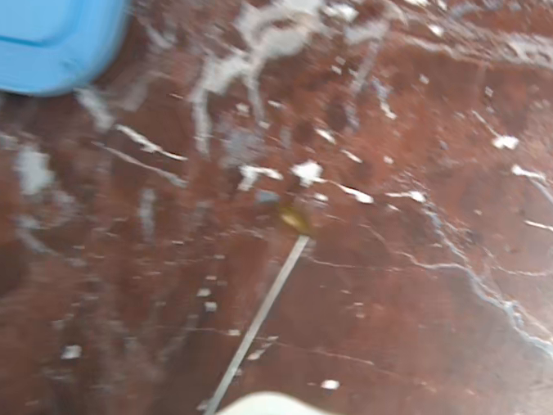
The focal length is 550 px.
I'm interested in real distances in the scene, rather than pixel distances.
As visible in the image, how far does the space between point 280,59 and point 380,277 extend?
9.7 cm

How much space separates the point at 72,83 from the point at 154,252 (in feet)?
0.25

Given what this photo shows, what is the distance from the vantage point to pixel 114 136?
0.810ft

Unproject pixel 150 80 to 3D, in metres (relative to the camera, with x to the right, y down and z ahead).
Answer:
(-0.056, -0.052, 0.246)

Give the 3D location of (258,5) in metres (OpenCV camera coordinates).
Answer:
(-0.008, -0.082, 0.240)

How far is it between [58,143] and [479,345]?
0.20 metres

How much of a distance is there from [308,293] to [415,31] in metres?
0.11

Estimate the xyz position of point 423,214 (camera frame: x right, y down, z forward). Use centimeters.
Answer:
(6.1, 0.3, 22.7)

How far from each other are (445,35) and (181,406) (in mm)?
184

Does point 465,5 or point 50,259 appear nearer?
point 465,5

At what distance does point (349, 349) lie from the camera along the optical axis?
8.99 inches

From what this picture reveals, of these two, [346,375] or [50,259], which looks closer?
[346,375]

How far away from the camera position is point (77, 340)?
0.24 metres

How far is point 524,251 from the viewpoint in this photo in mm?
220

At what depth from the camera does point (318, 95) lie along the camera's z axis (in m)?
0.23

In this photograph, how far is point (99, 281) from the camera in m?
0.24

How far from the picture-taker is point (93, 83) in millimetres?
249

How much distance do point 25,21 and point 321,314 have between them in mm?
178

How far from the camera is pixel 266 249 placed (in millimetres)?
235

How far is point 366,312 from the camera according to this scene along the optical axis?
0.748 ft
